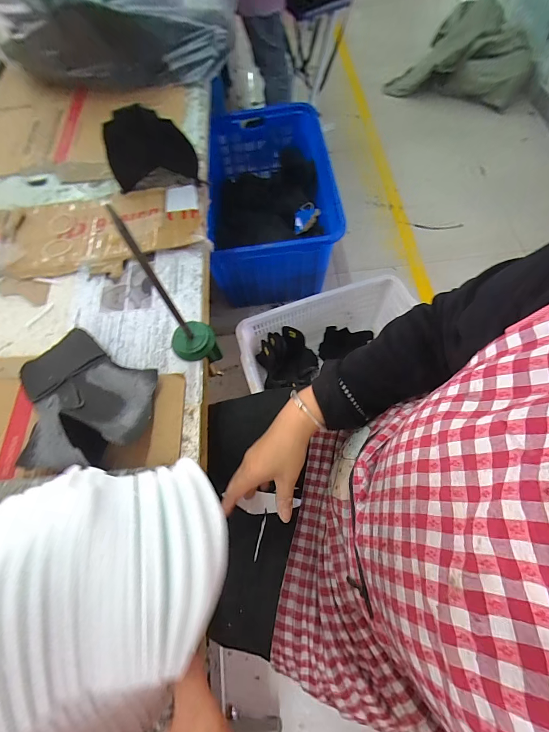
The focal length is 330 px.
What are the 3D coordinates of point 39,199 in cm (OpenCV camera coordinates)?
(-46.5, -32.9, 64.5)

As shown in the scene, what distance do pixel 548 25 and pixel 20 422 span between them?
108.38 inches

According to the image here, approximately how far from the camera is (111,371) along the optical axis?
1.470ft

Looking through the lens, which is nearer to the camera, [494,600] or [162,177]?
[494,600]

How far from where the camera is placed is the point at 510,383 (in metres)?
0.208

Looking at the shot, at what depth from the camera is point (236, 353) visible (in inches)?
49.96

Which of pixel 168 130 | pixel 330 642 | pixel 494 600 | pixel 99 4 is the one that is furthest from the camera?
pixel 99 4

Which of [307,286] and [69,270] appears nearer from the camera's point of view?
[69,270]

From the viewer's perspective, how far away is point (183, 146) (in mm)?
547

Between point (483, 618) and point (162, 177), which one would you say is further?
point (162, 177)

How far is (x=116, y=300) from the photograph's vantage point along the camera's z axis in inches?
20.65

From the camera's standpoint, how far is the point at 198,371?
46.0 centimetres

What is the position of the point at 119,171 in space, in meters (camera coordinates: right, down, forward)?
(-0.287, -0.361, 0.604)

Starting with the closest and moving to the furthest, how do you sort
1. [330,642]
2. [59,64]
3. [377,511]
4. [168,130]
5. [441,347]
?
[377,511] < [441,347] < [330,642] < [168,130] < [59,64]

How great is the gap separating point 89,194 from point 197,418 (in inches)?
20.79

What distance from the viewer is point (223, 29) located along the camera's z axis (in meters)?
0.772

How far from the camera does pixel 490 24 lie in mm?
1716

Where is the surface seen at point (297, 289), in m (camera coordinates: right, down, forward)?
(0.095, -0.310, 1.317)

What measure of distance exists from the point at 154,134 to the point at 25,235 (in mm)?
292

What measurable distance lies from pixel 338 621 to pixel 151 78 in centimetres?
111.1

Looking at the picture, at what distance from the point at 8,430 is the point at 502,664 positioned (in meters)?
0.547

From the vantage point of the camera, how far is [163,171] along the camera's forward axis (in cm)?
63.0

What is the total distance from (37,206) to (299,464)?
691mm
